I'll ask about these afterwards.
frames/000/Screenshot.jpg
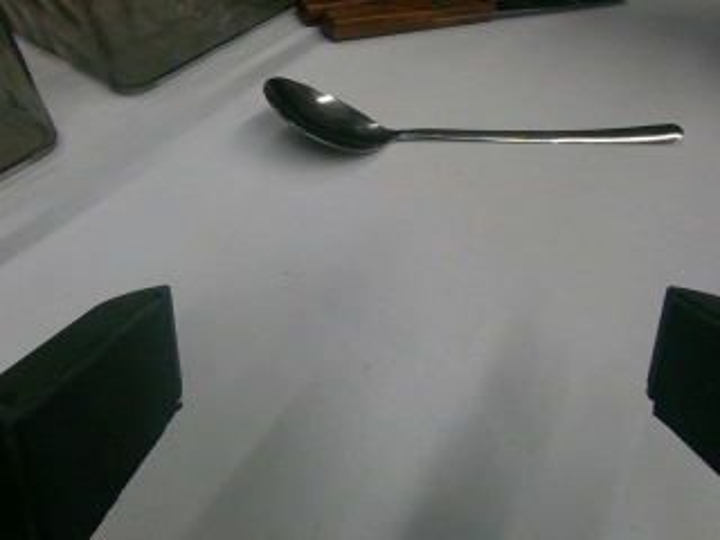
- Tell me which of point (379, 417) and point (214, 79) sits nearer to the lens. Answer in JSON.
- {"answer": "point (379, 417)"}
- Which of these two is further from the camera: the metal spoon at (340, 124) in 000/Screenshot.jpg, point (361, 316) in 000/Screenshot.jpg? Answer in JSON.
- {"answer": "metal spoon at (340, 124) in 000/Screenshot.jpg"}
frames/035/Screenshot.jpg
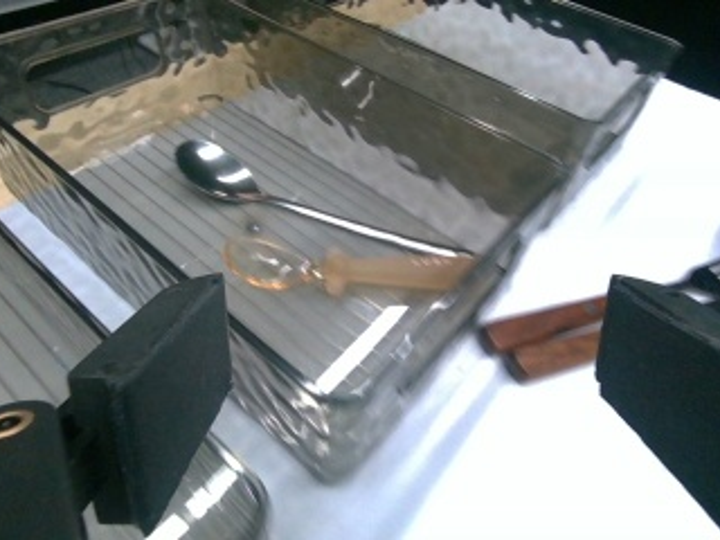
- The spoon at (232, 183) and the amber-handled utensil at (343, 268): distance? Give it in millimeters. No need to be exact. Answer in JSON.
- {"answer_mm": 89}
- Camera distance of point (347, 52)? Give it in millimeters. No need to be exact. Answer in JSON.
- {"answer_mm": 304}
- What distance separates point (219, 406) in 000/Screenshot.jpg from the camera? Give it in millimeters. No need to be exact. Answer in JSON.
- {"answer_mm": 128}
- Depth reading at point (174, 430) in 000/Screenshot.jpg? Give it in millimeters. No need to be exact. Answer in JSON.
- {"answer_mm": 123}
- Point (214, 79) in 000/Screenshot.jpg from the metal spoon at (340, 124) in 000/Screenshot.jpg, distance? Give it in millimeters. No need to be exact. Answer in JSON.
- {"answer_mm": 67}
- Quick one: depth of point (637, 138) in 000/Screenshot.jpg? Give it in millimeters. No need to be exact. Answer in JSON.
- {"answer_mm": 219}
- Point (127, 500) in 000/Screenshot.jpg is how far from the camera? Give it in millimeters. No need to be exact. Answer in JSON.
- {"answer_mm": 112}
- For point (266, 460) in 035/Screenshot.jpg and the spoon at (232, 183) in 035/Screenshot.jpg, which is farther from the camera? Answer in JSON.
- {"answer": "spoon at (232, 183) in 035/Screenshot.jpg"}
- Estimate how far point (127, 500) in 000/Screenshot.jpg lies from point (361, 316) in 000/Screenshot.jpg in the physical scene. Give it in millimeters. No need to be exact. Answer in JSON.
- {"answer_mm": 76}
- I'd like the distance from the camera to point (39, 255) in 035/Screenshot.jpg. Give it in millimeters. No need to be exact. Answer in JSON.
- {"answer_mm": 250}
